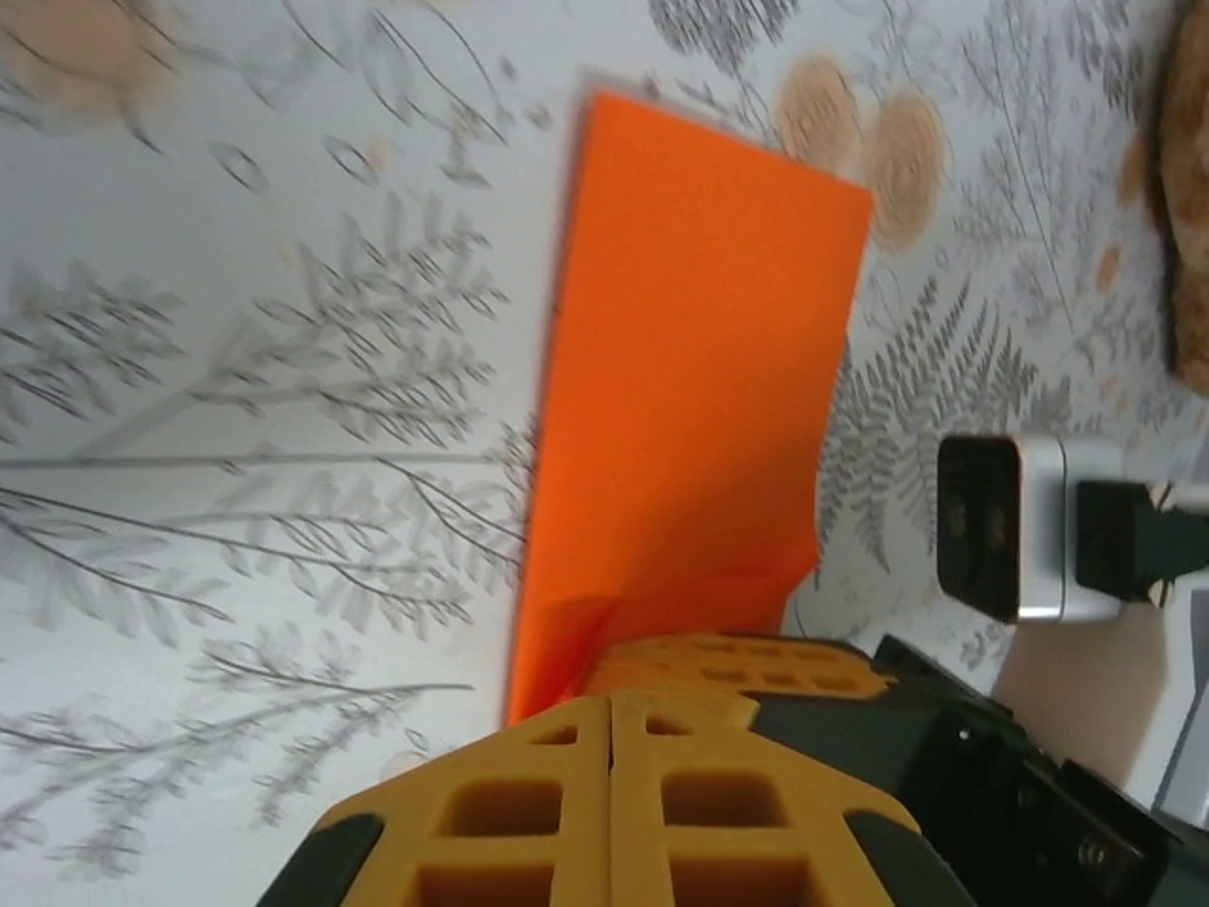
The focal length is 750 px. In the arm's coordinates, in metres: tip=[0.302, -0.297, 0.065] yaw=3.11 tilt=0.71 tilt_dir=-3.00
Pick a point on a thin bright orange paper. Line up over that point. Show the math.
Thin bright orange paper: pixel (711, 269)
Where the gripper would land: (411, 576)
Offset right in the picture ≈ 0.073 m
Offset up in the picture ≈ 0.048 m
Picture right, in the arm's axes = (cos(yaw), sin(yaw)) = (cos(3.11), sin(3.11)) = (-1.000, 0.032)
Picture up, in the arm's axes = (-sin(yaw), cos(yaw)) = (-0.032, -1.000)
Move = offset right · picture right + offset up · picture up = 0.073 · (-1.000, 0.032) + 0.048 · (-0.032, -1.000) = (-0.075, -0.046) m
Goal = tip + move = (0.302, -0.297) + (-0.075, -0.046) = (0.227, -0.343) m
Distance to move = √((-0.075)² + (-0.046)²) = 0.088 m
Lined up before the move (within 0.02 m)? 0.088 ≥ 0.02, so no
